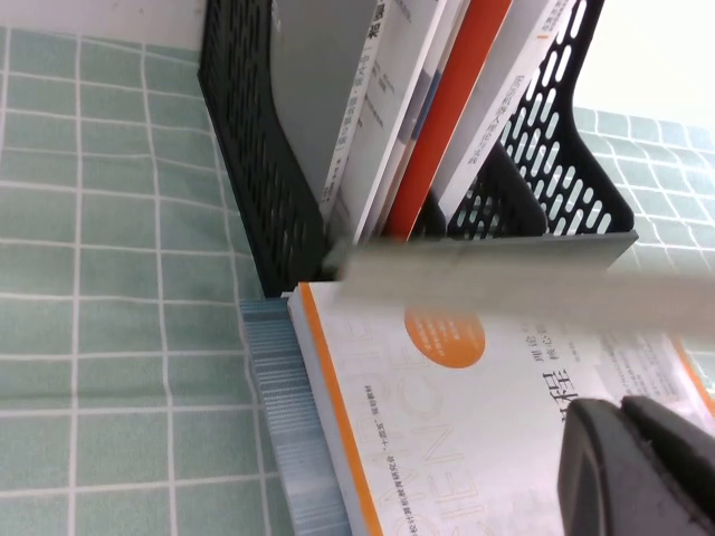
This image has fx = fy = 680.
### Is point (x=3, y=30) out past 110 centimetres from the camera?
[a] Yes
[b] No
[b]

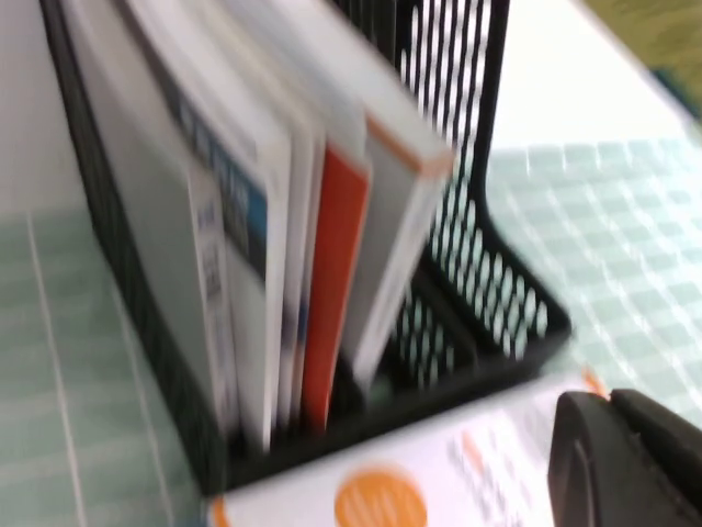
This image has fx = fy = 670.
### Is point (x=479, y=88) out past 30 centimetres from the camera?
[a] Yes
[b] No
[a]

